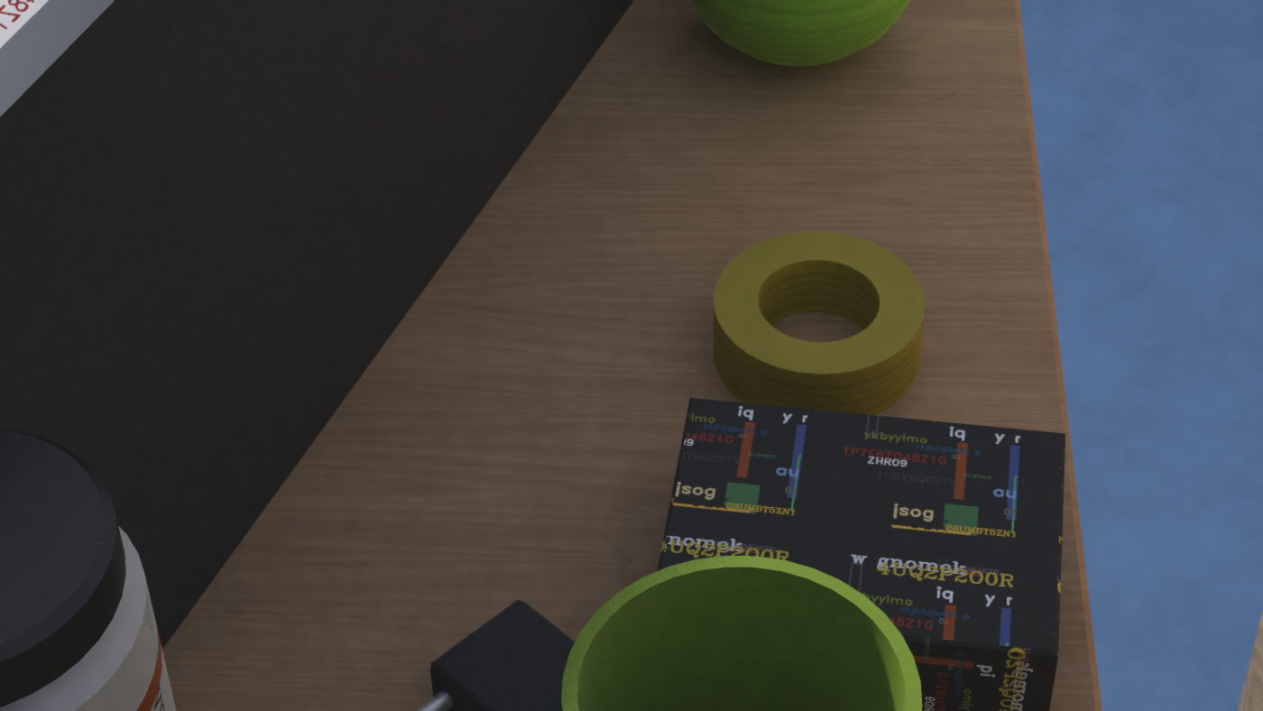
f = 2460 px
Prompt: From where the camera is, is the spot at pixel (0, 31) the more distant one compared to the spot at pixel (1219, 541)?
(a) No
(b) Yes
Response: a

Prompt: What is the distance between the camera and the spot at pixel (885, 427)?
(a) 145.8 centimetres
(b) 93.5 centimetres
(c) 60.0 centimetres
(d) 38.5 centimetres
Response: c

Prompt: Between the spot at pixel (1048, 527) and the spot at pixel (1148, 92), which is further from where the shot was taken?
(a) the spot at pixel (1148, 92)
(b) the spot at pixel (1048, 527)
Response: a

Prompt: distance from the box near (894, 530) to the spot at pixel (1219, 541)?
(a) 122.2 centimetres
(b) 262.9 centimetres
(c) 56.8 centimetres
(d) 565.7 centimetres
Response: a

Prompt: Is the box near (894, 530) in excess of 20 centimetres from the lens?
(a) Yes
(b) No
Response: a

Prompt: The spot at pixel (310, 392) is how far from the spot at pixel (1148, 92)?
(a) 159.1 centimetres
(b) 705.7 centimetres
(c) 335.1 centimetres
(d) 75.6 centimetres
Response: a

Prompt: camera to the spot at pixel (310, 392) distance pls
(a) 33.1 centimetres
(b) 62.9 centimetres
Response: b

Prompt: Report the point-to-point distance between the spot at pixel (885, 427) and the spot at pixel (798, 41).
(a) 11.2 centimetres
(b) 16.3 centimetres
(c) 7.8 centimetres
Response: b

